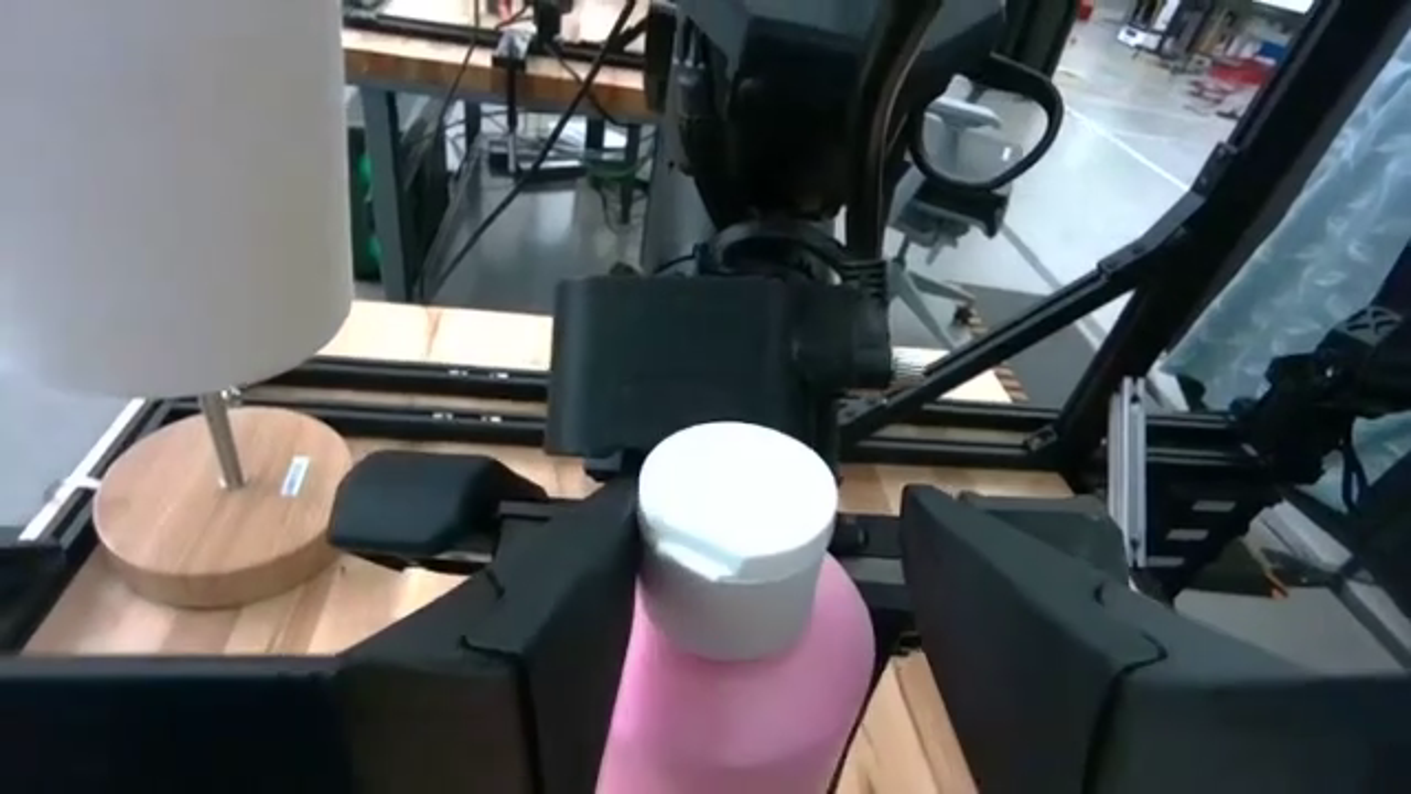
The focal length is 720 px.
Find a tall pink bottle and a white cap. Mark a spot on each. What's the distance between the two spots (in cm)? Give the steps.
Tall pink bottle: at (746, 669), depth ≈ 10.4 cm
White cap: at (737, 486), depth ≈ 9.9 cm
Gap in the image plane ≈ 2.7 cm
Depth gap = 10.4 - 9.9 = 0.5 cm
Distance = sqrt(gap in the image plane^2 + depth gap^2) = sqrt(2.7^2 + 0.5^2) = 2.7 cm
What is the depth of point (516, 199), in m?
2.536
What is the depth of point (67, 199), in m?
0.259
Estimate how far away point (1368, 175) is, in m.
1.704
